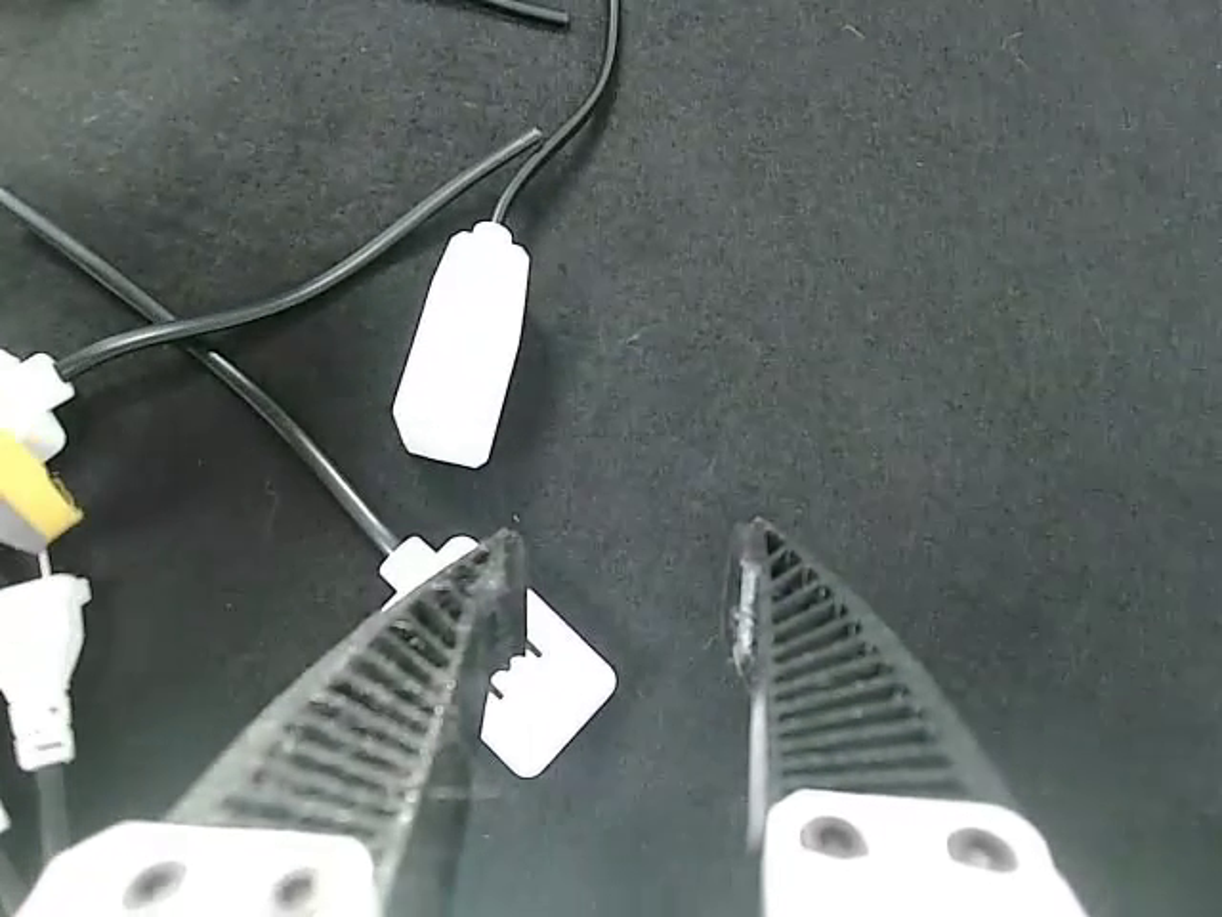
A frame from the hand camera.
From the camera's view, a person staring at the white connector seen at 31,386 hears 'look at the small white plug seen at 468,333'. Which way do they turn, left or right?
right
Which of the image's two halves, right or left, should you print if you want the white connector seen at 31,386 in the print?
left
